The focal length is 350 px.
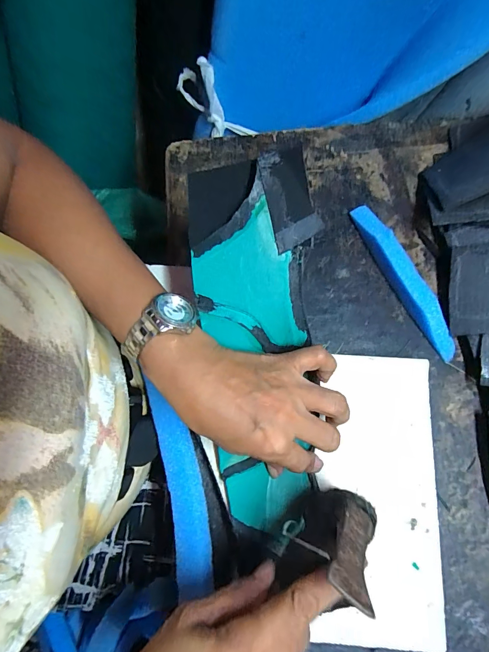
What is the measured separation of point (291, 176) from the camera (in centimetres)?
24.5

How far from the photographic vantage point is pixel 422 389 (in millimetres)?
312

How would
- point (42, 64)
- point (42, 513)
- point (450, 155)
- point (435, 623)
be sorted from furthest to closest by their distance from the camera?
point (42, 64) > point (450, 155) > point (435, 623) > point (42, 513)

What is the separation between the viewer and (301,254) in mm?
248

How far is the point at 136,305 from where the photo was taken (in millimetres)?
244

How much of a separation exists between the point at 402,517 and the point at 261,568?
0.426 feet

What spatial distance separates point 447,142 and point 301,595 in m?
0.470

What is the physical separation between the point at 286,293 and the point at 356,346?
0.424ft

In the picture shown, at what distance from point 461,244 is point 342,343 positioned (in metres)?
0.153

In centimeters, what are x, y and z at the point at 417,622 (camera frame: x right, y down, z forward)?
(13.0, 22.3, 26.3)

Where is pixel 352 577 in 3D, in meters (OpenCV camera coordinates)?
(0.054, 0.126, 0.176)

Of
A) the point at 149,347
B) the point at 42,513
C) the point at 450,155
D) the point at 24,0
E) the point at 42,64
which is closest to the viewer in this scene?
the point at 42,513

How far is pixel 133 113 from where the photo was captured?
32.70 inches

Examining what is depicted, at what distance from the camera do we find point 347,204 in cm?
39.1

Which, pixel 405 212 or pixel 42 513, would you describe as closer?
pixel 42 513

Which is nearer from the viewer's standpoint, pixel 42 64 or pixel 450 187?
pixel 450 187

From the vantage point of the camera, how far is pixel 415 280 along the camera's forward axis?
0.337m

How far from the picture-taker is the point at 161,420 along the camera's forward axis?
31.0 centimetres

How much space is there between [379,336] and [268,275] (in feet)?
0.530

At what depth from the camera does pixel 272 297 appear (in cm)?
25.7

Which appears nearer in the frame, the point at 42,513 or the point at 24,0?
the point at 42,513

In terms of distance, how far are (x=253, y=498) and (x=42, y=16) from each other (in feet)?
2.440

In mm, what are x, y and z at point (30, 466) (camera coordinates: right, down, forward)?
(-108, 71, 177)
